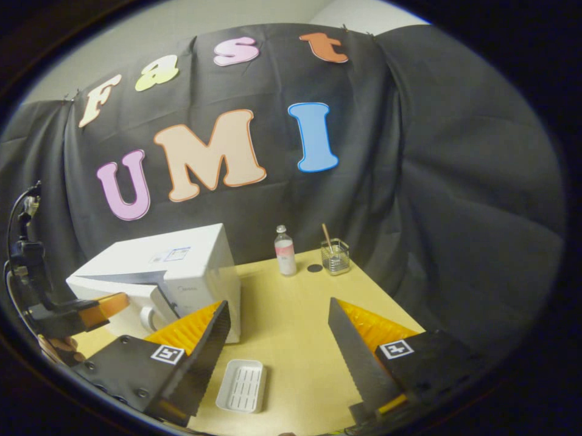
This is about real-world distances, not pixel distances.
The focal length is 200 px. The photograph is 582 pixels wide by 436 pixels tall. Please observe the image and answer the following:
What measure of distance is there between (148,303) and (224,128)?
0.615 m

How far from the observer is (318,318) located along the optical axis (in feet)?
1.432

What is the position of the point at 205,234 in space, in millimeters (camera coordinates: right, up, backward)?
(-216, -47, -461)

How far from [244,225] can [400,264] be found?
2.669ft

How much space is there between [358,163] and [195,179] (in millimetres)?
613

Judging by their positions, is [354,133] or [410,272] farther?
[410,272]

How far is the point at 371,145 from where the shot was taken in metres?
0.691

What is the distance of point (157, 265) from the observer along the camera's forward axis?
30.9cm

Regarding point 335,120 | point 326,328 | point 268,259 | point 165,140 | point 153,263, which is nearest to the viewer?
point 153,263

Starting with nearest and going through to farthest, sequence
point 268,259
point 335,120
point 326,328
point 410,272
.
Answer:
point 326,328
point 335,120
point 268,259
point 410,272

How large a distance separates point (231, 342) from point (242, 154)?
0.633m

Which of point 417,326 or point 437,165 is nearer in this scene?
point 417,326

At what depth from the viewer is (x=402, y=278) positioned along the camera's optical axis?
0.922 metres

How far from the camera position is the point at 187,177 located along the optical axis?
0.602 m

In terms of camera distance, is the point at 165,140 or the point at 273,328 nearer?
the point at 273,328

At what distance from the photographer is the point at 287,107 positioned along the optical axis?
1.941ft

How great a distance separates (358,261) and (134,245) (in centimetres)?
91.2

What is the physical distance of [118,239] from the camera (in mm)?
613

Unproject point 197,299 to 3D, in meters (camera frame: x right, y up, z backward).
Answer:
(-0.162, -0.163, -0.288)

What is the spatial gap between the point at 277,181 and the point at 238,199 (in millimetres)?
155

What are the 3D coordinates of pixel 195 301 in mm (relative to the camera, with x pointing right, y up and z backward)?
(-168, -170, -288)

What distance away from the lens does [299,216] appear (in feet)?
2.443

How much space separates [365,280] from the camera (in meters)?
0.562
